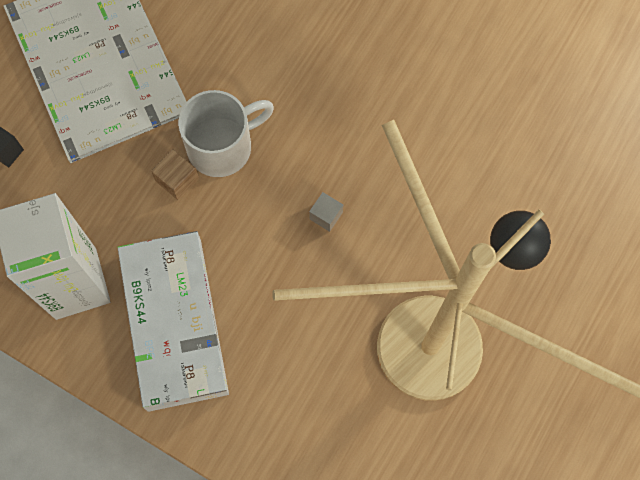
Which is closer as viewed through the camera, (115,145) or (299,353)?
(299,353)

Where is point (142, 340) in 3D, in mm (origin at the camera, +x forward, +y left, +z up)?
(1108, 198, -112)

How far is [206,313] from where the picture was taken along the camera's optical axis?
1.118m

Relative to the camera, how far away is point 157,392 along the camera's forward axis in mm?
1091

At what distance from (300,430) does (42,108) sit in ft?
1.670

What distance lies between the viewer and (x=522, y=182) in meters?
1.208

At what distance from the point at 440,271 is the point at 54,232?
450mm

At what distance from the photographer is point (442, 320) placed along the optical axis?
97.1 centimetres

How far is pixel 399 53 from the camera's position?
4.129 feet

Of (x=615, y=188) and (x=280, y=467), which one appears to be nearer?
(x=280, y=467)

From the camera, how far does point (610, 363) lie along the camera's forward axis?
3.750 feet

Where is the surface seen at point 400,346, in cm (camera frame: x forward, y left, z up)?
(113.3, -9.2, -12.1)

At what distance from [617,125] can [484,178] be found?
0.598 ft

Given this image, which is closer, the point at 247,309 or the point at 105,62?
the point at 247,309

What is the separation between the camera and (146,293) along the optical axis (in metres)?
1.124

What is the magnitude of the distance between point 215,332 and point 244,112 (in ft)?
0.838

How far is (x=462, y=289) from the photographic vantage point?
84.9cm
